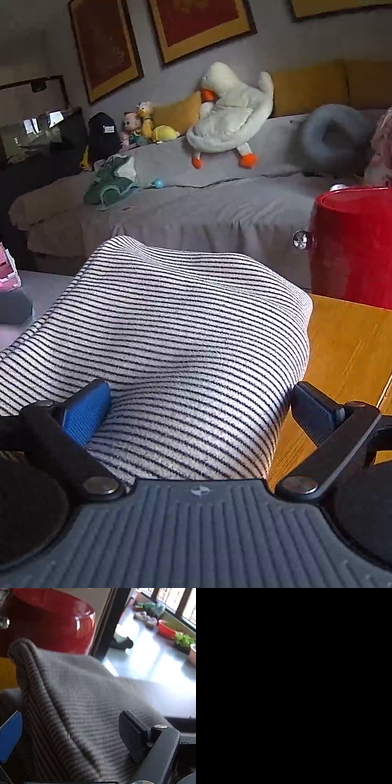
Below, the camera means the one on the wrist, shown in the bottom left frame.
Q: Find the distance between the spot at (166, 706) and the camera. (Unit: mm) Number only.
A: 403
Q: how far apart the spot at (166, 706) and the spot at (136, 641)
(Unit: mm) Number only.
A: 1975
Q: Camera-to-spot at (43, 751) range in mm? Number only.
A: 141
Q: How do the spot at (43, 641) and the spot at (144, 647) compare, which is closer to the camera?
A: spot at (43, 641)
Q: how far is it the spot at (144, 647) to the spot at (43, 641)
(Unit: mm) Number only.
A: 1797
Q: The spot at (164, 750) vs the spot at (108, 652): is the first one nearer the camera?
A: Yes.
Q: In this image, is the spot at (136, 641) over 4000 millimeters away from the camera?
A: No.
